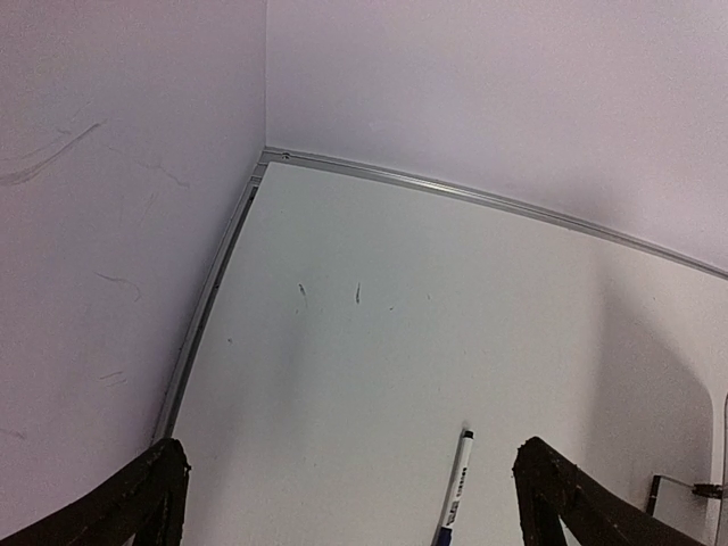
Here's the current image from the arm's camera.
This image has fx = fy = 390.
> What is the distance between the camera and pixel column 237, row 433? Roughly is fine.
13 inches
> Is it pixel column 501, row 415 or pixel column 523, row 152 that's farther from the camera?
pixel column 523, row 152
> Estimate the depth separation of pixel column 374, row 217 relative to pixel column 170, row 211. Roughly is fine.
8 inches
